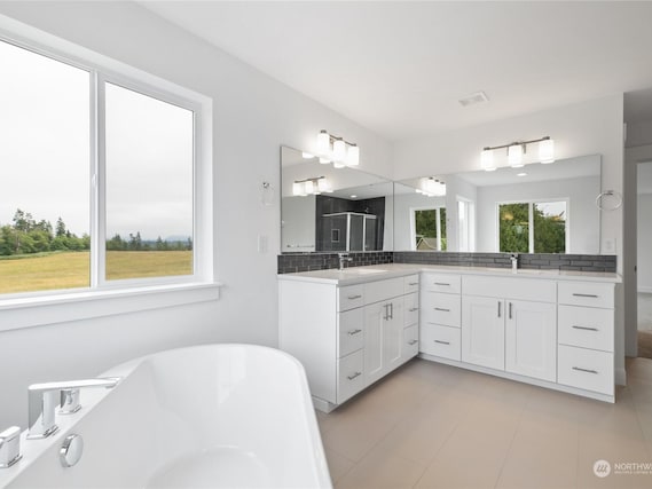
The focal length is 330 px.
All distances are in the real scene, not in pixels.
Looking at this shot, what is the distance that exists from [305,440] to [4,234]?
154 centimetres

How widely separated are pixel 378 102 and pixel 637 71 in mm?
1851

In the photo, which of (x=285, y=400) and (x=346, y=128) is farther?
(x=346, y=128)

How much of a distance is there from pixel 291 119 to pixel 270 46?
64cm

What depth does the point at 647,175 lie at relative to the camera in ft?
19.2

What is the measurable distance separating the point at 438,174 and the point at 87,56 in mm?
3292

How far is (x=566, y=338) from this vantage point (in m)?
2.58

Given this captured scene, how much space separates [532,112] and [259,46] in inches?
104

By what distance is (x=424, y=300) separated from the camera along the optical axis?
3.25 metres

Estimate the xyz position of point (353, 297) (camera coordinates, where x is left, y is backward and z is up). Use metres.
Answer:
(-0.19, -2.31, -0.37)

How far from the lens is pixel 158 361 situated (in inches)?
61.8

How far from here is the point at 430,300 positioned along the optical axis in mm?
3215

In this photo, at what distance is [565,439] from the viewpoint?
199 centimetres

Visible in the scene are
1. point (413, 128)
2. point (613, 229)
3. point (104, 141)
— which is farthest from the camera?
point (413, 128)

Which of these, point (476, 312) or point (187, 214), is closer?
point (187, 214)

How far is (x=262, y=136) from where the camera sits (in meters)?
2.42

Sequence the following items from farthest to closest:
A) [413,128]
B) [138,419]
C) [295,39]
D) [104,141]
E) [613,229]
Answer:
[413,128] > [613,229] > [295,39] > [104,141] > [138,419]

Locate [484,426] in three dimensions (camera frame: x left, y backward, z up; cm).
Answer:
(-99, -211, -114)

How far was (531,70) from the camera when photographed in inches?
96.5

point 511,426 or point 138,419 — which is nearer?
point 138,419

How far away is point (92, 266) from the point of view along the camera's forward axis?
165cm

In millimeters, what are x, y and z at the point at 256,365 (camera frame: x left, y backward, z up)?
(365, -1687, -629)

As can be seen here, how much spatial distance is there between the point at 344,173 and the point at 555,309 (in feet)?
6.89
